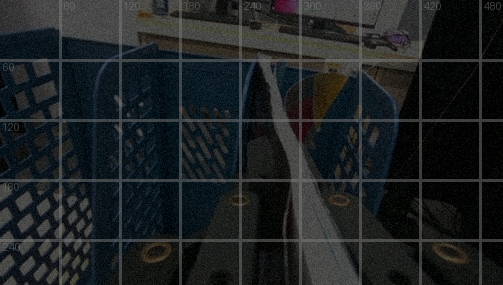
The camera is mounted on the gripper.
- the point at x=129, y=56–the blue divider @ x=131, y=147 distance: 7.3 centimetres
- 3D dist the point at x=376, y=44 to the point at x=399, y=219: 89.1 centimetres
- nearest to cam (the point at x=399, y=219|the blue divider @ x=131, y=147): The blue divider @ x=131, y=147
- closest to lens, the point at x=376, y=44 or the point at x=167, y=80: The point at x=167, y=80
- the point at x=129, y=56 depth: 17.0 centimetres
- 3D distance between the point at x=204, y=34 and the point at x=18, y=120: 115.4 centimetres
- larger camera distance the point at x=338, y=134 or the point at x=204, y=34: The point at x=204, y=34
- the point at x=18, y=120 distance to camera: 18.7 centimetres
